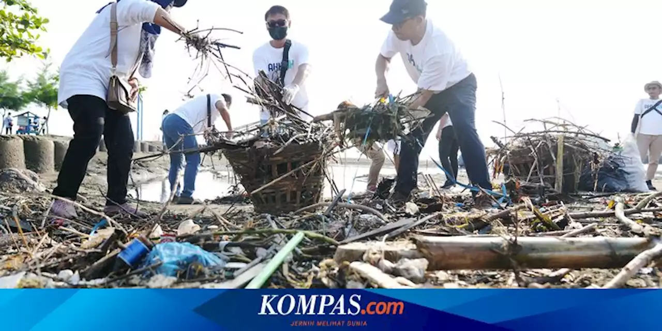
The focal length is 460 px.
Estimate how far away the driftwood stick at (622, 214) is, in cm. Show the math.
Edge pixels: (614, 199), (641, 233)
True size: about 13.9 cm
Size in the image = sqrt((641 - 614)^2 + (233 - 199)^2) = 43 px
Distance from the camera = focal length * true size / size in the image = 460 * 13.9 / 43 = 148.7 cm
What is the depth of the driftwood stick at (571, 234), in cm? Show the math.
Edge pixels: (593, 222), (559, 279)
True size: about 18.5 cm
Size in the image = sqrt((593 - 559)^2 + (279 - 222)^2) = 66 px
Distance from the camera = focal length * true size / size in the image = 460 * 18.5 / 66 = 128.9 cm
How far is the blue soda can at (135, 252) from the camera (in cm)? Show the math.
Edge pixels: (144, 242), (124, 263)
True size: about 6.7 cm
Size in the image = sqrt((144 - 124)^2 + (263 - 242)^2) = 29 px
Distance from the camera = focal length * true size / size in the image = 460 * 6.7 / 29 = 106.3 cm
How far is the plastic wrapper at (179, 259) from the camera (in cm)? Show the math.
Edge pixels: (142, 261), (224, 261)
True size: about 19.0 cm
Size in the image = 224 - 142 = 82 px
Distance from the camera = focal length * true size / size in the image = 460 * 19.0 / 82 = 106.6 cm
